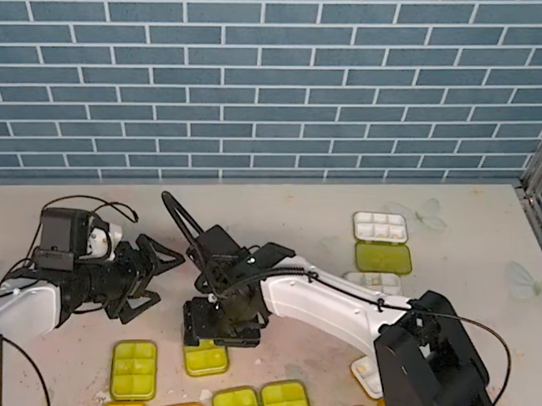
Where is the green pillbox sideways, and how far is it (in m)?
(133, 363), 0.968 m
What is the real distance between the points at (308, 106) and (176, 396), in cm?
56.6
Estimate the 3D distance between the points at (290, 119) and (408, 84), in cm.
21.8
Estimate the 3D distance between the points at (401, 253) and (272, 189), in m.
0.284
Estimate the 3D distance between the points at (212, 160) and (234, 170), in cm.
5.4
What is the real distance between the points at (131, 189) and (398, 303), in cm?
73.0
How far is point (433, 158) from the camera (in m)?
1.237
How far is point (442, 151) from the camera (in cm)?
122.4
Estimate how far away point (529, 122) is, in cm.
116.7
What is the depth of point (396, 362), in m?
0.574
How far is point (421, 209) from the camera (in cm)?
120.8
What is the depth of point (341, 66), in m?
1.060
